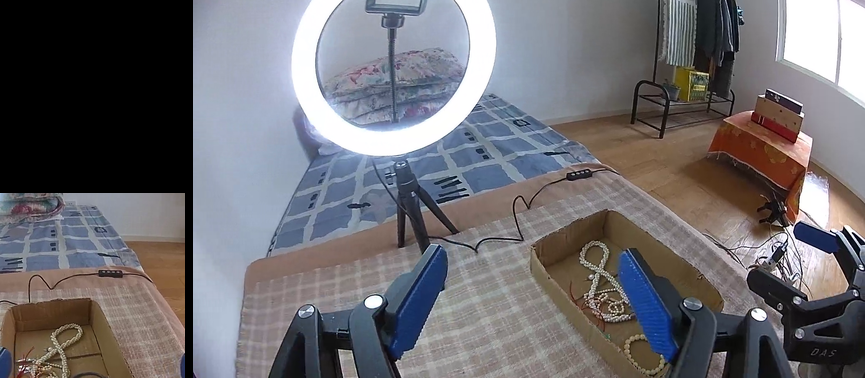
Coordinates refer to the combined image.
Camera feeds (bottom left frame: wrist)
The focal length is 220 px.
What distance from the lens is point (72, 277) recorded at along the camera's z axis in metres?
0.595

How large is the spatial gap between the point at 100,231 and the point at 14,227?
453mm

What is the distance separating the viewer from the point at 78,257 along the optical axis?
0.739 m

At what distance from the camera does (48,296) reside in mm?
515

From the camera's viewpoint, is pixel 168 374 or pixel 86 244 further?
pixel 86 244

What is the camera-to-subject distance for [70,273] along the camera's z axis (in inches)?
24.24

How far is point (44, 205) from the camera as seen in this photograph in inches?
43.06

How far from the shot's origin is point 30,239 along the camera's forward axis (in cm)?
90.6

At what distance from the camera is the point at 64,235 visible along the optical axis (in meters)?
0.936

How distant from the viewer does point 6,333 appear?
33.7 centimetres

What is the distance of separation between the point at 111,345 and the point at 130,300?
201mm

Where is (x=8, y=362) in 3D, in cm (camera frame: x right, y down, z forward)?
(-4.4, 4.1, 10.2)

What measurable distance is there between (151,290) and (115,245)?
14.10 inches

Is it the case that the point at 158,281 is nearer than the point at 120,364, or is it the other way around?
the point at 120,364

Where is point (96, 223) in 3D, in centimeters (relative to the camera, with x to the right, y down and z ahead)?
(2.3, -33.6, 114.0)

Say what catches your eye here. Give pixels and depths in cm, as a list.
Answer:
- blue patterned mattress [36, 244]: 86.0 cm

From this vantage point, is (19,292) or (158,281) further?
(158,281)

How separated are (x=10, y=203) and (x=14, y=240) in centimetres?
31.4
